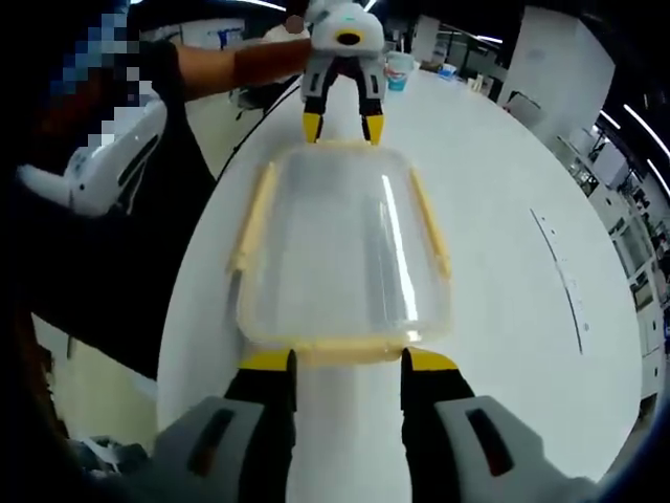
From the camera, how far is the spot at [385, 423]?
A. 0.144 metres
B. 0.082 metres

A. 0.144 metres

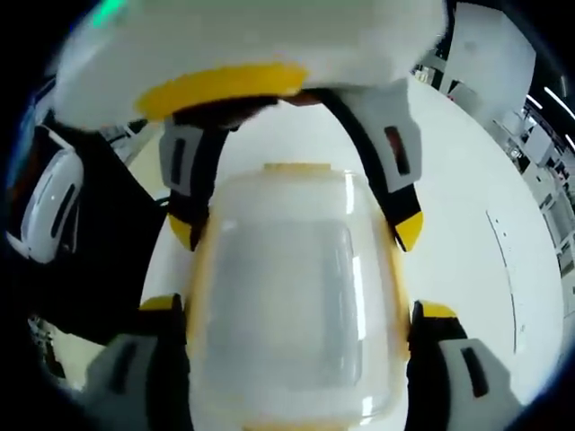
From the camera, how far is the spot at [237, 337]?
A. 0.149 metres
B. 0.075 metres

A. 0.149 metres

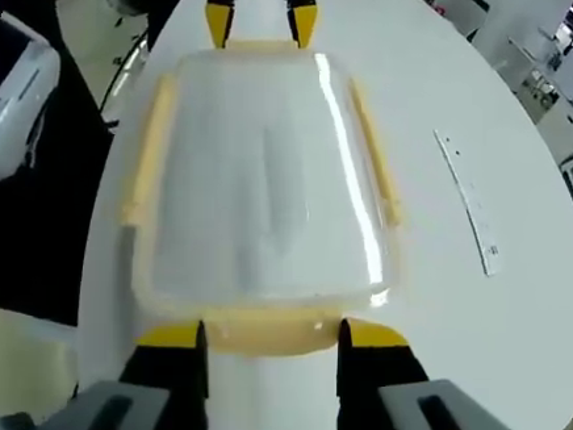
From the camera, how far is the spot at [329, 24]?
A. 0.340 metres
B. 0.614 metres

B. 0.614 metres

